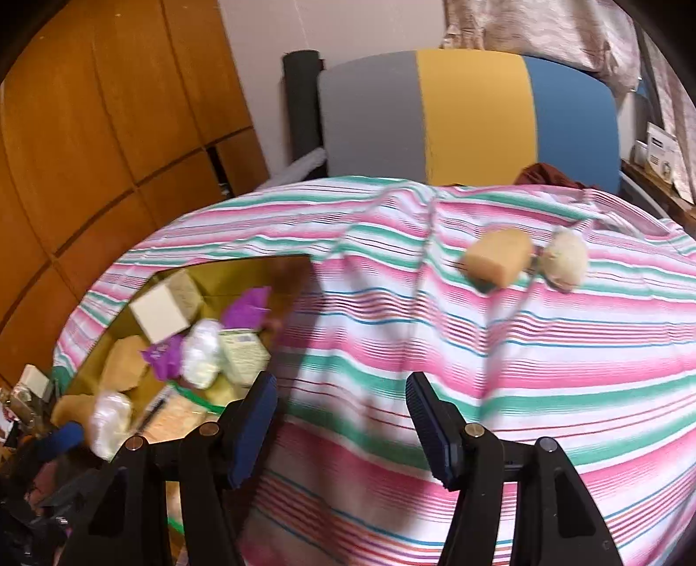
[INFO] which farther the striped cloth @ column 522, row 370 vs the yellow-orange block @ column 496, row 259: The yellow-orange block
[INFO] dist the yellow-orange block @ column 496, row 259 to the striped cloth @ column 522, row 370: 0.10 m
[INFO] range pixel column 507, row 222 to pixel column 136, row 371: 0.51 m
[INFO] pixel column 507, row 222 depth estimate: 0.32 m
